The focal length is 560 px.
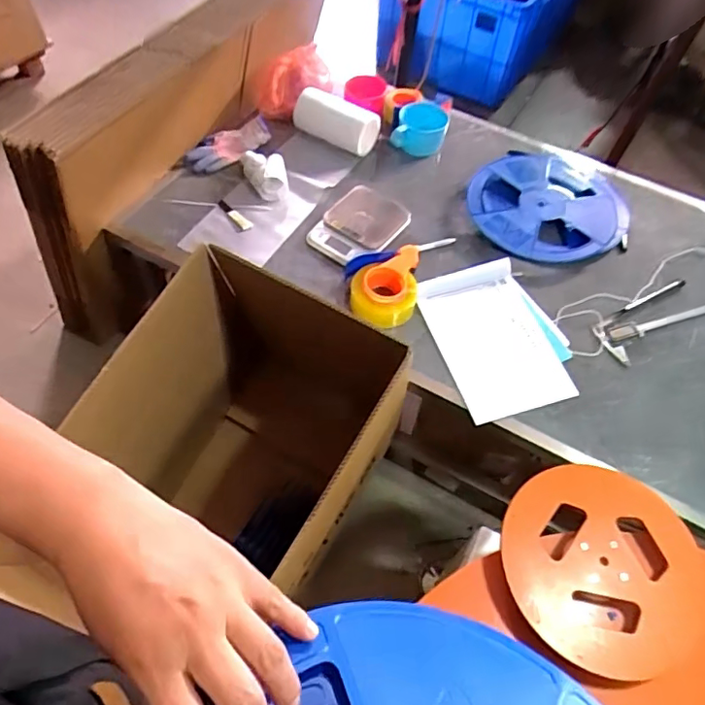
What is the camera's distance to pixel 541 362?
99.3 cm

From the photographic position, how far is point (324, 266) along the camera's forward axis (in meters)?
1.122

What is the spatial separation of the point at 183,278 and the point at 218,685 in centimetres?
77.5

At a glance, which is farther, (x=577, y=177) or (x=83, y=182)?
(x=577, y=177)

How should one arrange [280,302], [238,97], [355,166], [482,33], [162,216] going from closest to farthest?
[280,302]
[162,216]
[355,166]
[238,97]
[482,33]

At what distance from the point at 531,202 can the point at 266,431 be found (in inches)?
29.71

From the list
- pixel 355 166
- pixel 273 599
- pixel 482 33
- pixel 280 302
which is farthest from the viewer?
pixel 482 33

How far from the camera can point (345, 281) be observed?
1.079 m

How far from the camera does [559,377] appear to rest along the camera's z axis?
98.4 centimetres

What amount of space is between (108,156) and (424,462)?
0.899 metres

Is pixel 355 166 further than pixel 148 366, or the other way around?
pixel 355 166

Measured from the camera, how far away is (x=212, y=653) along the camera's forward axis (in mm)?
266

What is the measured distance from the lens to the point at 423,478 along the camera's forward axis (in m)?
1.321

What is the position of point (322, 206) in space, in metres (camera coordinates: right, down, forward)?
(-0.062, -0.308, 1.172)

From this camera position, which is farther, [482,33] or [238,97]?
[482,33]

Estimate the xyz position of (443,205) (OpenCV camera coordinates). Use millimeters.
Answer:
(203, -329, 1243)

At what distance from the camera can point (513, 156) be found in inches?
49.45

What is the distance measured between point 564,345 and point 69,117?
961 millimetres

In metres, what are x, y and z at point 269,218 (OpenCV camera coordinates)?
(-0.175, -0.284, 1.175)

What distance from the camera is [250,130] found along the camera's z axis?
1.272m

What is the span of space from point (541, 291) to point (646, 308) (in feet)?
0.663

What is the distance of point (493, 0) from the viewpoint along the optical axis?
1659 mm

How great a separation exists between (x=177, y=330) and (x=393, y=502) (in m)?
0.612
